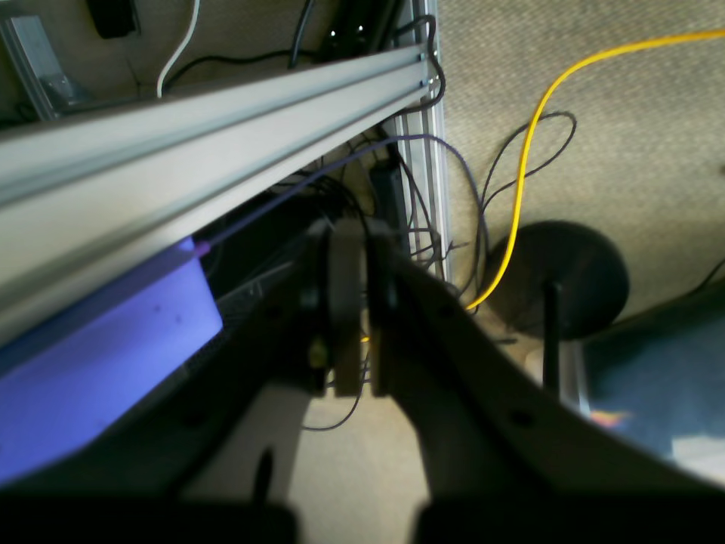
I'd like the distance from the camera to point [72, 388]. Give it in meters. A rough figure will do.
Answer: It's 0.14 meters away.
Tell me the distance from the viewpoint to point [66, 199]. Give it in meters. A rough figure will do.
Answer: Somewhere near 0.15 meters.
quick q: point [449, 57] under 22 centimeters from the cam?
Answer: No
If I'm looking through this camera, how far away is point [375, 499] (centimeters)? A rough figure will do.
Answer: Around 108 centimeters.
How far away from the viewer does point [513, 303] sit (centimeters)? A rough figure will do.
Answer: 70 centimeters.
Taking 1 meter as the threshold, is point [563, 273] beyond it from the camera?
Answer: No
